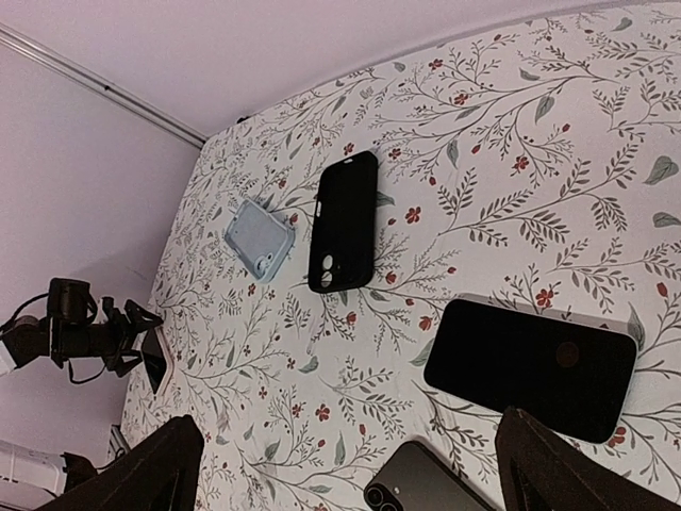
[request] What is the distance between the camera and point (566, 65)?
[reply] 259mm
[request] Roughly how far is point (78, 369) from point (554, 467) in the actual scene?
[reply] 883mm
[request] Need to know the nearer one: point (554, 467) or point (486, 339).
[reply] point (554, 467)
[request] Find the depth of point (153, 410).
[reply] 547mm
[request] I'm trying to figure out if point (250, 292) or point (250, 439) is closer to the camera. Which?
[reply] point (250, 439)
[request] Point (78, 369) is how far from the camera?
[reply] 634mm
